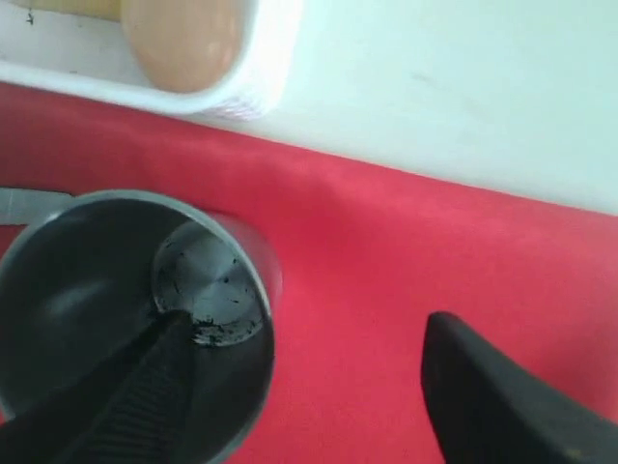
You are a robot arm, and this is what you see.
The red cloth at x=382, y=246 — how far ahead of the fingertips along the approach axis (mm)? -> around 64 mm
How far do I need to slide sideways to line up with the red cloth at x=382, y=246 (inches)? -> right: 1.2 in
